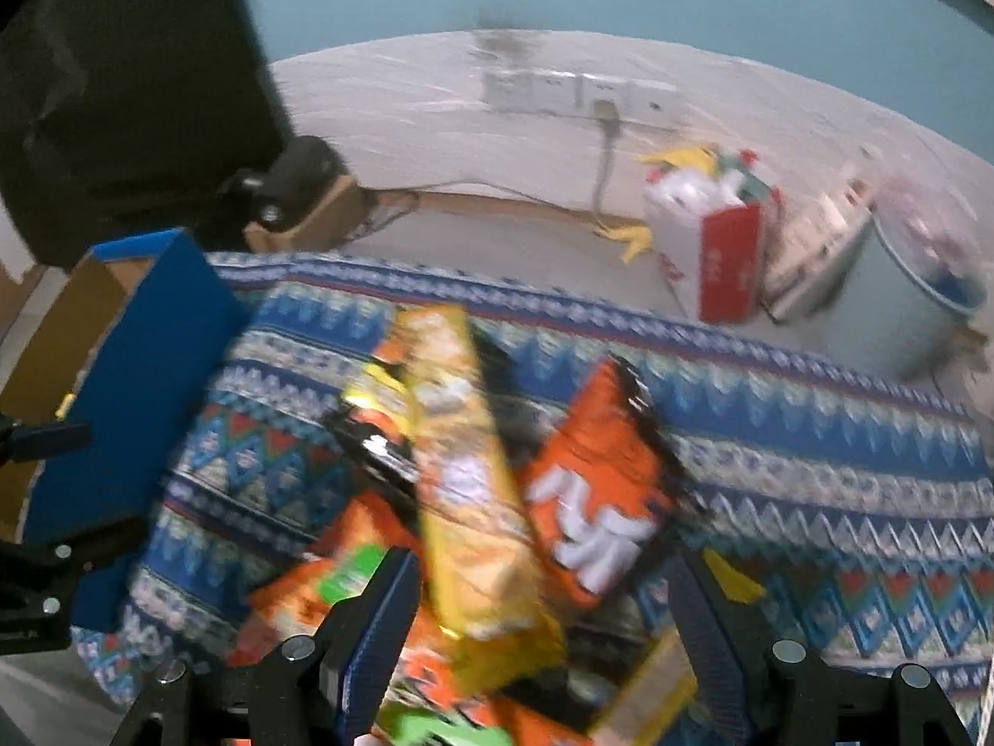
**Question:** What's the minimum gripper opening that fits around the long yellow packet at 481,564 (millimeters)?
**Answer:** It measures about 42 millimeters.

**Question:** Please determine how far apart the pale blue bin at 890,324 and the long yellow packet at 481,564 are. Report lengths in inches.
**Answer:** It's about 28.9 inches.

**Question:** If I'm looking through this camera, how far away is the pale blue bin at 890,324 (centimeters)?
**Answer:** Around 57.5 centimeters.

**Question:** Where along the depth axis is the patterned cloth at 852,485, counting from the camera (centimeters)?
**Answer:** Depth: 26.7 centimeters.

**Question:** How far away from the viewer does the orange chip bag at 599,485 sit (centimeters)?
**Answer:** Close to 20.6 centimeters.

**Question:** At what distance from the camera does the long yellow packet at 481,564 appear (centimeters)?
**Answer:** 17.1 centimeters.

